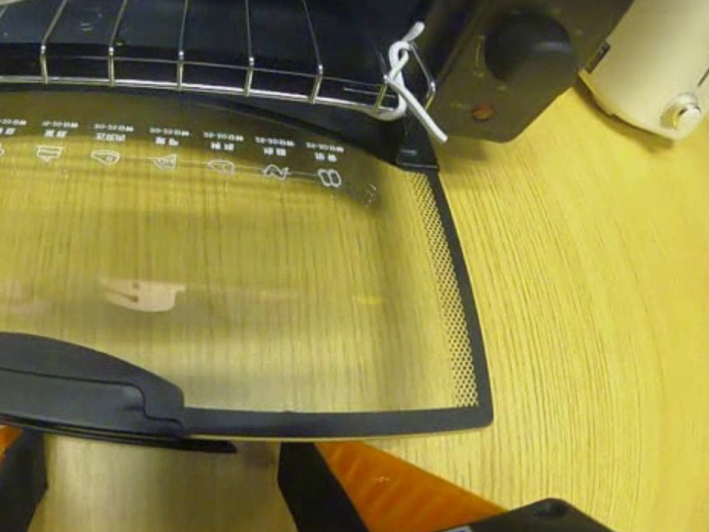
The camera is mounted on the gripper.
From the lens, the oven door located at column 110, row 280 is about 154 mm away.
The point at column 217, row 526 lies at roughly 129 mm from the camera.
Checking the point at column 521, row 178 against the point at column 14, row 311, the one with less depth is the point at column 14, row 311.
Along the camera's viewing axis, the point at column 80, row 246 is 156 mm out.
The z-distance from the camera to the point at column 210, row 378 is 150 mm.
From where the picture was taken, the point at column 341, row 280 is about 185 mm away.
The range from the camera to the point at column 416, row 274 is 198 mm.
